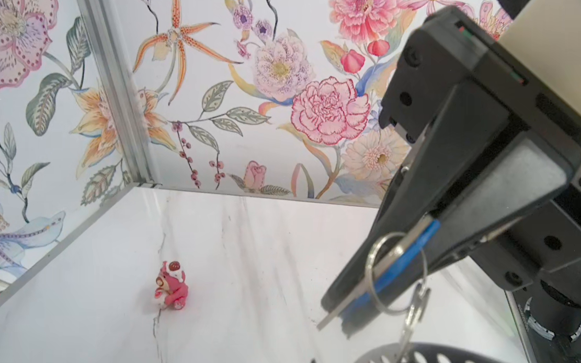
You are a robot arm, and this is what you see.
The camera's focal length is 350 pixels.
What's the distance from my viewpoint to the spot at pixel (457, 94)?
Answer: 107 millimeters.
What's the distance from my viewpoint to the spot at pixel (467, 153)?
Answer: 100 millimeters.
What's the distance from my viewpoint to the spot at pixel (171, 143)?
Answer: 832 millimeters.
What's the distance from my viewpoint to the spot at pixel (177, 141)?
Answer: 826 millimeters.
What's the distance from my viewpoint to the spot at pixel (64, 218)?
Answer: 724 millimeters.
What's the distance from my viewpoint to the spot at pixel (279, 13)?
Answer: 641 millimeters.
